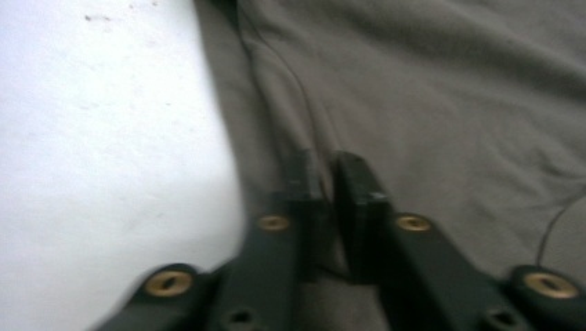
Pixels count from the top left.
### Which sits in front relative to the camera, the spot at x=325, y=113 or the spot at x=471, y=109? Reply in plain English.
From the camera's viewpoint, the closer of the spot at x=325, y=113 and the spot at x=471, y=109 is the spot at x=325, y=113.

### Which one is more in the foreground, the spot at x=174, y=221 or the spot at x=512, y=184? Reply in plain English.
Looking at the spot at x=174, y=221 and the spot at x=512, y=184, the camera sits closer to the spot at x=174, y=221.

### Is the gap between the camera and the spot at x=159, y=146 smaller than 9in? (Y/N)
Y

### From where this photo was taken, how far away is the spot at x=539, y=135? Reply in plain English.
The camera sees the spot at x=539, y=135 at a depth of 6.3in.

